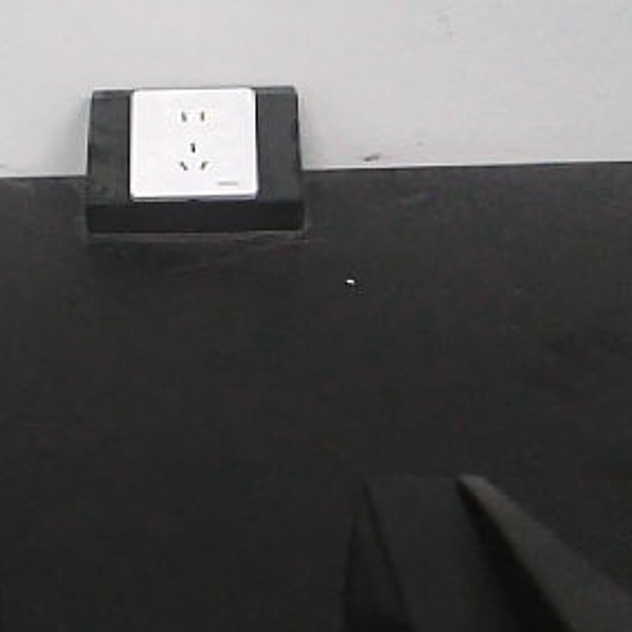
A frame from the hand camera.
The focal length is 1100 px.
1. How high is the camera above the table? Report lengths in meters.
0.383
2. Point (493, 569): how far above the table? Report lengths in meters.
0.306
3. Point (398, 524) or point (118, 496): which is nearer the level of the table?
point (118, 496)
